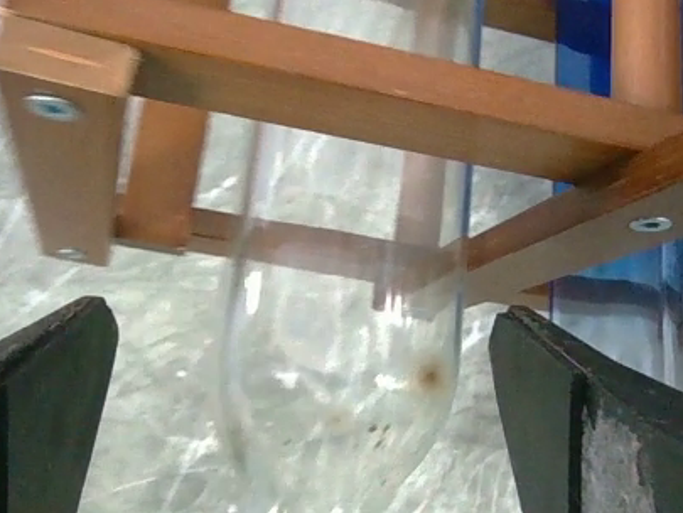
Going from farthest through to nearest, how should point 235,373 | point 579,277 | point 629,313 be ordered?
point 579,277 → point 629,313 → point 235,373

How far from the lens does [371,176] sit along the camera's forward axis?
16.2 centimetres

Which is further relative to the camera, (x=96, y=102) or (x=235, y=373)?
(x=235, y=373)

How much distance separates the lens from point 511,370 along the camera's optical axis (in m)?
0.133

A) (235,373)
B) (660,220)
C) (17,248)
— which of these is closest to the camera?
(660,220)

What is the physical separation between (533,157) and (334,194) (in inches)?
1.85

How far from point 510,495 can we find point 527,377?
0.584 ft

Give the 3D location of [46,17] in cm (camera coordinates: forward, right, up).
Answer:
(10.6, -4.4, 3.5)

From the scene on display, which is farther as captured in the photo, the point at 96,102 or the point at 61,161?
the point at 61,161

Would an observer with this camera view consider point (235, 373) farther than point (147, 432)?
No

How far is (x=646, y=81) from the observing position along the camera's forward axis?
0.131 metres

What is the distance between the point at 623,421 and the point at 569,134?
0.055 meters

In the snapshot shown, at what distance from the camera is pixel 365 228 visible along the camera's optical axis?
0.161 metres

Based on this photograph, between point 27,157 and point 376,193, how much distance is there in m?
0.072

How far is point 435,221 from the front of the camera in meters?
0.165

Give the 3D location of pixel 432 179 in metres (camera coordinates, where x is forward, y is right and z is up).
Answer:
(0.166, 0.021, 0.017)

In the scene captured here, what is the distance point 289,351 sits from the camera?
0.511ft

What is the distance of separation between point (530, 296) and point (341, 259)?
82 millimetres

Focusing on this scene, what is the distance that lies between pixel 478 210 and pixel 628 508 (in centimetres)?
24.9

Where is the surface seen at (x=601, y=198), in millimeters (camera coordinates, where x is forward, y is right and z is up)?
(136, 48, 11)

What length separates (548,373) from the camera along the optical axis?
11.1 cm

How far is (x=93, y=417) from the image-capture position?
138 millimetres

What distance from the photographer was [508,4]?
0.836 feet
